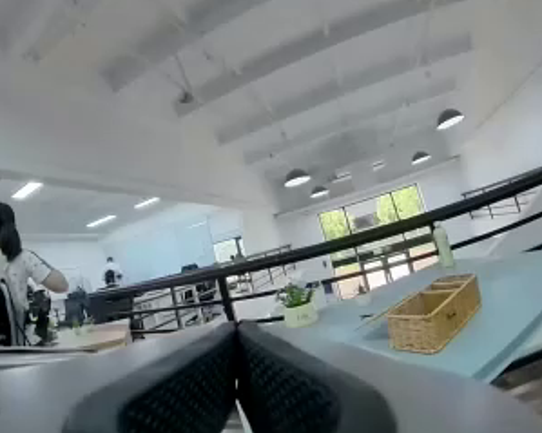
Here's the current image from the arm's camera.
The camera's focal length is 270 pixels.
From the look of it, the surface at (127, 259) is 5.1m from the camera.
The plant at pixel (296, 301) lies at a distance from the surface at (116, 129) of about 3.1m.
Comparing the plant at pixel (296, 301) and the box at pixel (434, 312), the smaller distance from the camera belongs to the box.
Measured in 3D, the distance from the box at pixel (434, 312) to the surface at (127, 259) is 5.6m.
In the real scene, the surface at (53, 69) and the surface at (20, 173) are separated by 1.3m, point to point.
Between the surface at (252, 15) and the surface at (135, 153), the distance is 2.3m.
